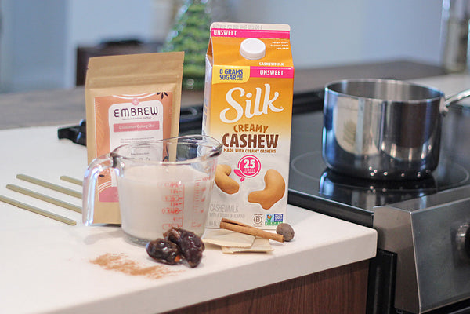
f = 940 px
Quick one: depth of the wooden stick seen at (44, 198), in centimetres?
118.5 cm

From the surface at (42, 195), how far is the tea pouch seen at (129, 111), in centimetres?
18.1 cm

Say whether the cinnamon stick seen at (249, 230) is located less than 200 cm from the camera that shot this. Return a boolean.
True

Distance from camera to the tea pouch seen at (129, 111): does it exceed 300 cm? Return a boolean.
False

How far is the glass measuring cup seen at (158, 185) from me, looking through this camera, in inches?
39.9 in

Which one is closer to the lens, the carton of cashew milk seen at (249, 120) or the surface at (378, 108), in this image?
The carton of cashew milk seen at (249, 120)

